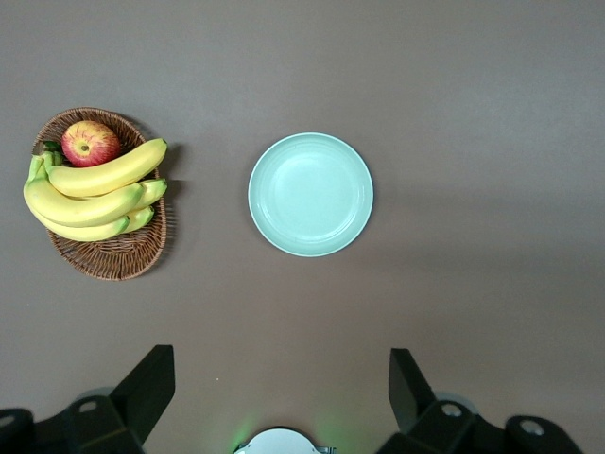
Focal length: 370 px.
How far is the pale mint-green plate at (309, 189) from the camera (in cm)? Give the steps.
Real span ≈ 19.9 cm
Opposite edges: (311, 132), (311, 256)
Apparent span = 256 - 132 = 124 px
Distance from the camera = focal length · real span / apparent span = 370 · 19.9 / 124 = 59.4 cm
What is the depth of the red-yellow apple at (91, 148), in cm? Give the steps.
Real span ≈ 6.6 cm
Opposite edges: (84, 120), (95, 165)
Apparent span = √((95 - 84)² + (165 - 120)²) = 46 px
Distance from the camera = focal length · real span / apparent span = 370 · 6.6 / 46 = 53.1 cm
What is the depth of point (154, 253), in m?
0.61
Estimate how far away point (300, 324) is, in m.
0.66
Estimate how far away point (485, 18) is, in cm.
53.9
